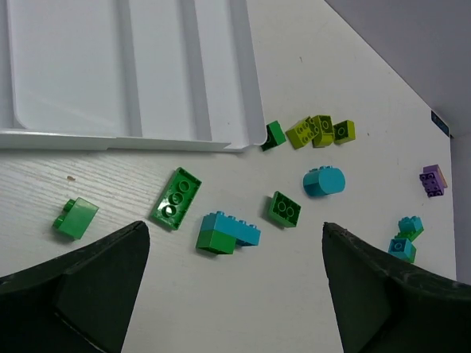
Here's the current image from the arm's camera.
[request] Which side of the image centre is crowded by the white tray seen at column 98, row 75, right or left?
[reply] left
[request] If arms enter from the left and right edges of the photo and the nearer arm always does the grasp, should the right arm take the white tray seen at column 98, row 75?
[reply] no
